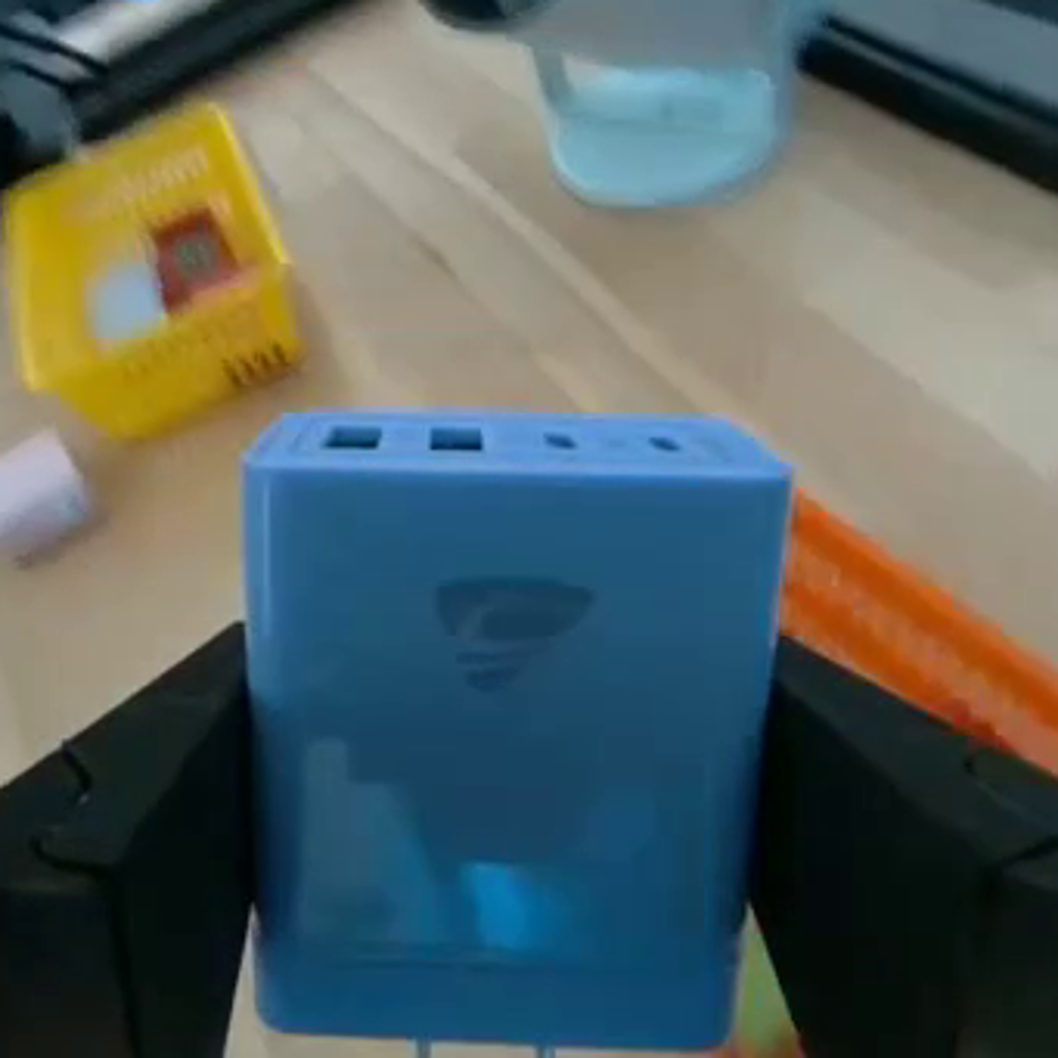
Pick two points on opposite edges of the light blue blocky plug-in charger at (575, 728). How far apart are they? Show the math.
Actual size: about 4.2 cm
Edge pixels: (251, 719), (760, 734)
Size in the image = sqrt((760 - 251)^2 + (734 - 719)^2) = 509 px
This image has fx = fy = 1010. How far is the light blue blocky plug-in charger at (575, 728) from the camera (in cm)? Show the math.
Depth = focal length * actual size / size in the image = 1010 * 4.2 / 509 = 8.3 cm
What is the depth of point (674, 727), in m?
0.08
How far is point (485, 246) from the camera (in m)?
0.45
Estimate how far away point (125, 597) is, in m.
0.38
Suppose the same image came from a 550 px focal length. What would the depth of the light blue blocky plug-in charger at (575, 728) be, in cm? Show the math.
Depth = focal length * actual size / size in the image = 550 * 4.2 / 509 = 4.5 cm
